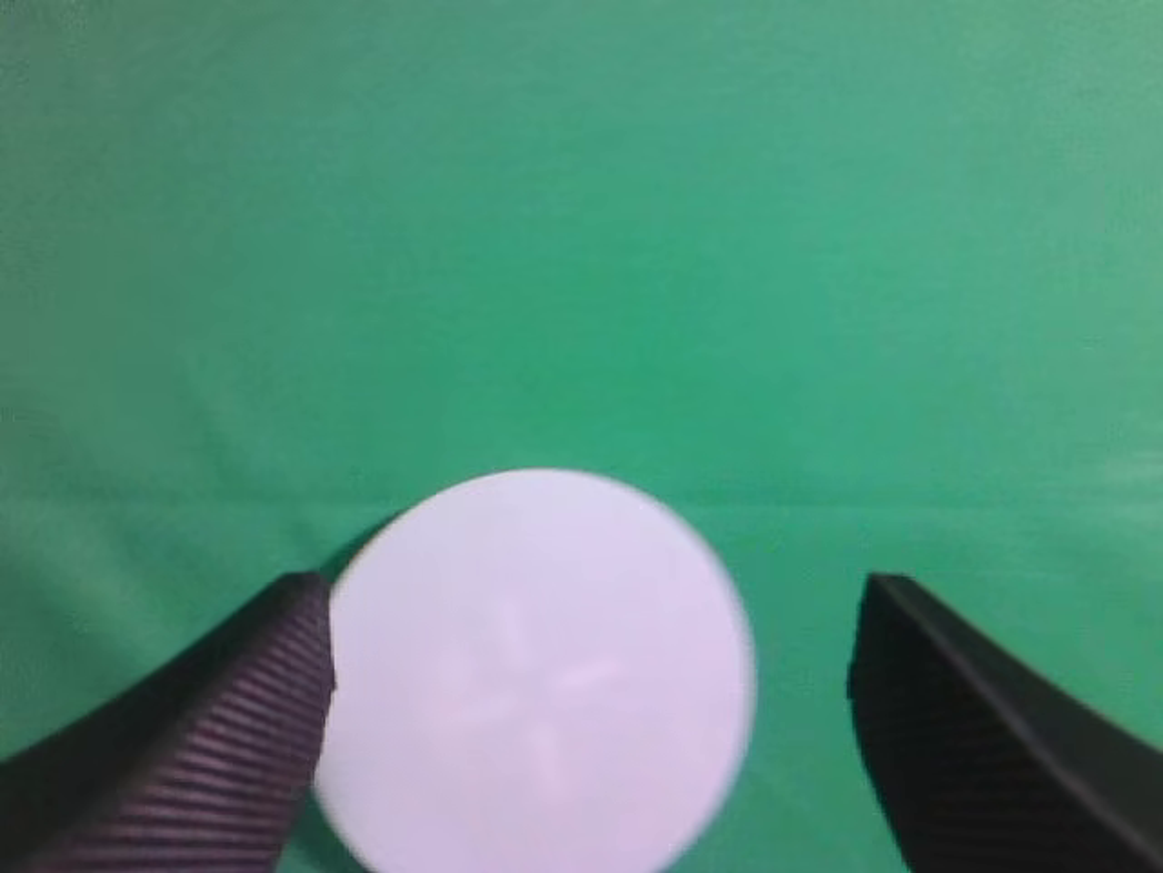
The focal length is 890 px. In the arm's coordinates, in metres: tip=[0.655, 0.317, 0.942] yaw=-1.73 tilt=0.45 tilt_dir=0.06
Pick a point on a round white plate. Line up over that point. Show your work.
Round white plate: at (542, 710)
Going straight down, the gripper lands at: (636, 555)
Offset right in the image ≈ -0.025 m
Offset up in the image ≈ -0.042 m
Image right, in the arm's axes = (cos(yaw), sin(yaw)) = (cos(-1.73), sin(-1.73)) = (-0.159, -0.987)
Image up, in the arm's axes = (-sin(yaw), cos(yaw)) = (0.987, -0.159)
Move = offset right × image right + offset up × image up = -0.025 × (-0.159, -0.987) + (-0.042) × (0.987, -0.159) = (-0.037, 0.031) m
Target = tip + move = (0.655, 0.317) + (-0.037, 0.031) = (0.618, 0.348) m
Distance to move = √((-0.037)² + 0.031²) = 0.048 m
Lined up before moving (within 0.02 m)? 0.048 ≥ 0.02, so no
